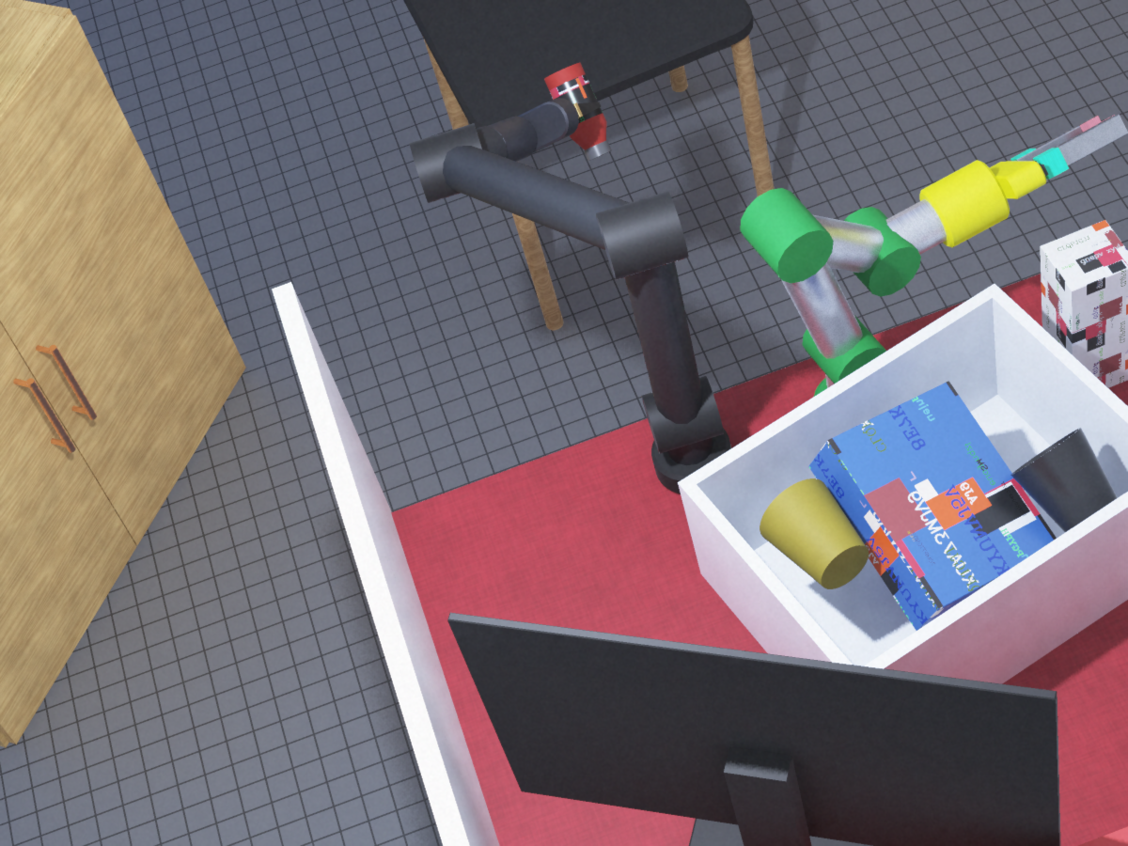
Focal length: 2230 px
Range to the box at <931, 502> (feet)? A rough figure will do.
approximately 7 ft
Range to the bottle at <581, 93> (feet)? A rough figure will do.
approximately 8 ft
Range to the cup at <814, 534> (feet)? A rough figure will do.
approximately 7 ft
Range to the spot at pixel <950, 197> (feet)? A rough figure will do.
approximately 8 ft
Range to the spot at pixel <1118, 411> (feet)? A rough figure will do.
approximately 7 ft
